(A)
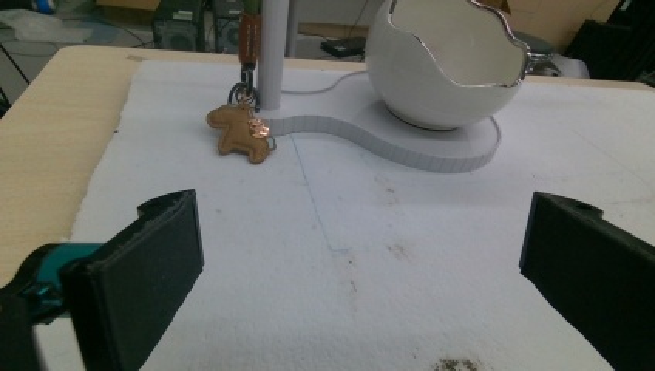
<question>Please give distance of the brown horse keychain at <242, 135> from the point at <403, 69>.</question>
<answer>13.3cm</answer>
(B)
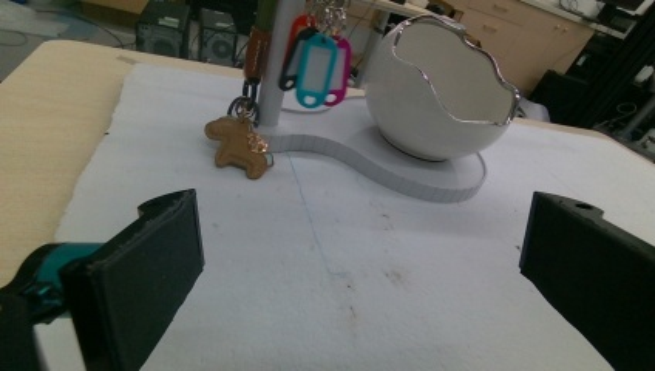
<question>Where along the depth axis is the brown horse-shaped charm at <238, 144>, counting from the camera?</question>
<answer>24.8cm</answer>
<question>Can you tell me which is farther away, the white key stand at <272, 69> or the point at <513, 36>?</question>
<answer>the point at <513, 36></answer>
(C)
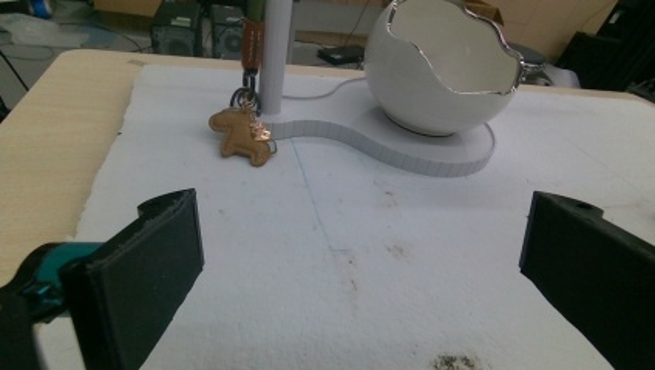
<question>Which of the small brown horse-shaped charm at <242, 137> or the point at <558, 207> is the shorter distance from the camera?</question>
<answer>the point at <558, 207></answer>
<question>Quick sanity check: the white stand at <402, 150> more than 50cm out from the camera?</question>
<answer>no</answer>
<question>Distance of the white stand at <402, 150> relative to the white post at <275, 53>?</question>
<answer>12.7cm</answer>
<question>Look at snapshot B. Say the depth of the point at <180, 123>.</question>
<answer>27.0cm</answer>
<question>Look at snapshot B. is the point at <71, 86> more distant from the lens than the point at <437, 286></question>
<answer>yes</answer>
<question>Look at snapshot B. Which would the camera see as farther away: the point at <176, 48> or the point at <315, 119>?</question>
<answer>the point at <176, 48></answer>
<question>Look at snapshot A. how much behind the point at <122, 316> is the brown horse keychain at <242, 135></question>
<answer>19.2cm</answer>
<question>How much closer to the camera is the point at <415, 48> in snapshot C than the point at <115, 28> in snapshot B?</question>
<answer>177.0cm</answer>
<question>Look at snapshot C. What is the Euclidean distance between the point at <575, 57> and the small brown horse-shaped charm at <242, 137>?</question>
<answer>323.9cm</answer>
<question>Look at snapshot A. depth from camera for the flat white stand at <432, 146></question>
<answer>28.2cm</answer>
